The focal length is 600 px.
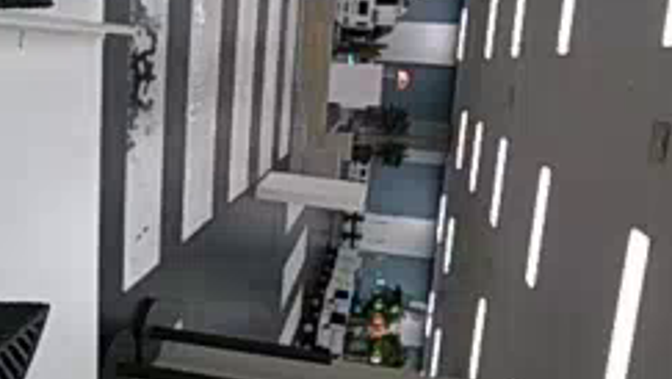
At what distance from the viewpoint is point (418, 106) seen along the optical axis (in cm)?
1439.3

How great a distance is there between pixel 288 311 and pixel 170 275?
496.7 cm

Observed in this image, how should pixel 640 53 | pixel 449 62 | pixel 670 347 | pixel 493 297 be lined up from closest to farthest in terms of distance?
1. pixel 670 347
2. pixel 640 53
3. pixel 493 297
4. pixel 449 62

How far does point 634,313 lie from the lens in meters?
4.045

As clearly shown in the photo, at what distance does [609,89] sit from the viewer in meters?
4.863

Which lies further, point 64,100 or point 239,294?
point 239,294

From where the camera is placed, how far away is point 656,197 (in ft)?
12.816

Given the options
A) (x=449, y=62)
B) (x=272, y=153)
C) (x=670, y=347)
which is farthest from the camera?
(x=449, y=62)

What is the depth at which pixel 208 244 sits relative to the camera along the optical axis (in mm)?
3768

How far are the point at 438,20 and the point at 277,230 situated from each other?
9241 millimetres

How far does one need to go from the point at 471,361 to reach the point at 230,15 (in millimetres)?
7100

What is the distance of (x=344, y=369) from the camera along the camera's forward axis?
307.3cm

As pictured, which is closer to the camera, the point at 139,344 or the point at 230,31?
the point at 139,344

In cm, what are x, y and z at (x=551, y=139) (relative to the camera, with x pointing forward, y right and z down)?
(635.2, 215.3, -51.4)

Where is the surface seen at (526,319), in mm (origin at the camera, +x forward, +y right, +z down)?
(6583, 1945, 1339)

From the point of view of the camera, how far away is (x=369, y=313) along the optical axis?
36.141 ft

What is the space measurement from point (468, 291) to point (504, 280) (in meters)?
2.238

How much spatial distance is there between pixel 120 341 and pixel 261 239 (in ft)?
10.115

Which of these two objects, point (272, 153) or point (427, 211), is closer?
point (272, 153)

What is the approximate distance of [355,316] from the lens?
10.986 meters

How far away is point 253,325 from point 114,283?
3.279m

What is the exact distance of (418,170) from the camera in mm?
14618

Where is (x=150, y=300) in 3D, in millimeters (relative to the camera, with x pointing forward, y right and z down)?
(2814, -888, 530)
